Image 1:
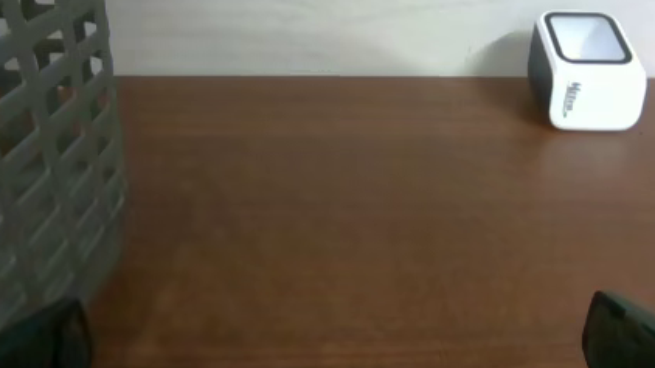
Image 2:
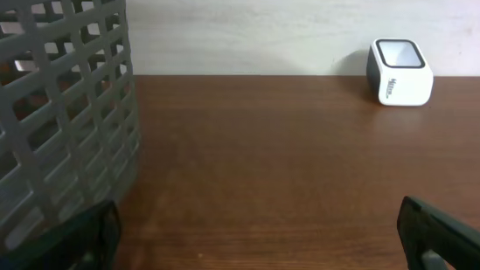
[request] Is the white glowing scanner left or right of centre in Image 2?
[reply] Right
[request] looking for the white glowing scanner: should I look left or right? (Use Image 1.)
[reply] Right
